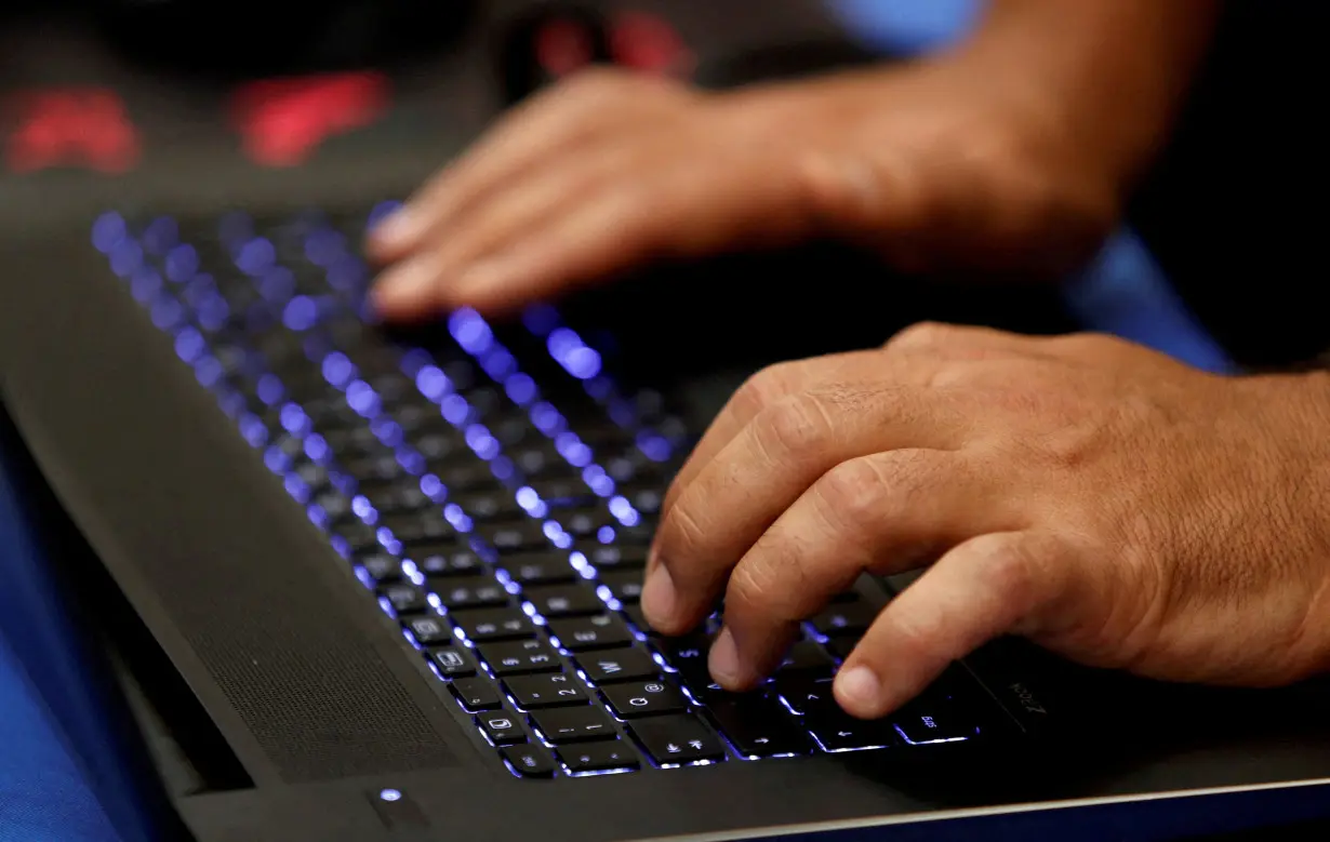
Q: For this image, determine the depth of the keyboard key seen at (757, 725). No need to be exact. Reply in plain English.
A: The scene depth at the keyboard key seen at (757, 725) is 541 millimetres.
Q: Please give distance of the keyboard key seen at (757, 725) from the laptop keyboard seen at (491, 505). No need to be exact. Reply in plain English.
A: The Euclidean distance from the keyboard key seen at (757, 725) to the laptop keyboard seen at (491, 505) measures 116 millimetres.
